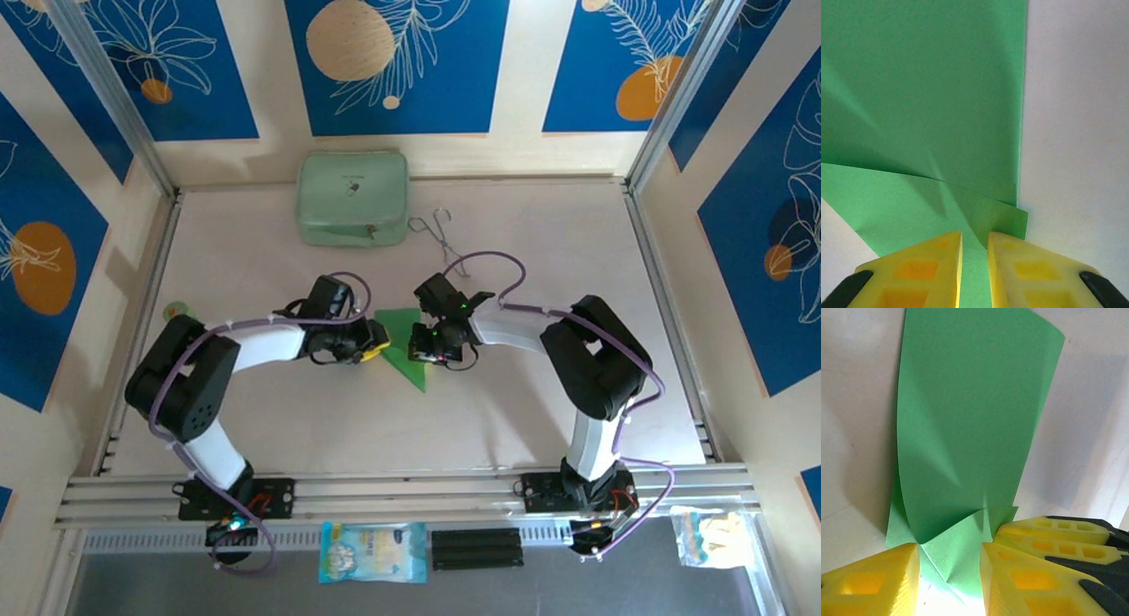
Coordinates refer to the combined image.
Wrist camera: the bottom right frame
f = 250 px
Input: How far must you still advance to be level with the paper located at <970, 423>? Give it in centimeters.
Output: Roughly 4 cm ahead of the tips.
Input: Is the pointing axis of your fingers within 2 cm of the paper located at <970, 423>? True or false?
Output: False.
